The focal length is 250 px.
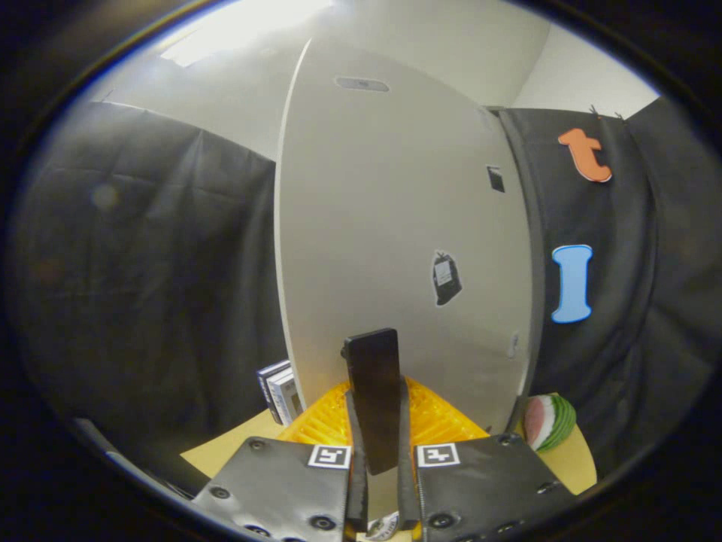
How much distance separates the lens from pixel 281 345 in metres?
1.01

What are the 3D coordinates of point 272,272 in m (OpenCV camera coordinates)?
(-0.382, 0.003, 1.017)

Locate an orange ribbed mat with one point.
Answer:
[446, 425]

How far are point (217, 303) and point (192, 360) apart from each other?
0.883ft

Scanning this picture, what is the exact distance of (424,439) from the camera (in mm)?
73

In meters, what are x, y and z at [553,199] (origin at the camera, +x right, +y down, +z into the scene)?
(0.674, -0.304, 0.644)

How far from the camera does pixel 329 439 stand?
0.08m

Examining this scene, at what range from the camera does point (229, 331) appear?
2.709 ft

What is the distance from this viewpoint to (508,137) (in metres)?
0.30

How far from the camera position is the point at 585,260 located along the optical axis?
590 mm

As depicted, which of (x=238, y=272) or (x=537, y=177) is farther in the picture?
(x=238, y=272)

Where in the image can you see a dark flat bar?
(372, 376)

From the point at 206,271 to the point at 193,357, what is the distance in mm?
363

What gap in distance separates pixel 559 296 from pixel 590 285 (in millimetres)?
134

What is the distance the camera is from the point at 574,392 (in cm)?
61.4

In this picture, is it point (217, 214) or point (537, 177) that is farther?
point (217, 214)

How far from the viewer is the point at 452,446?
59mm

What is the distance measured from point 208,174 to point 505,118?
0.96m
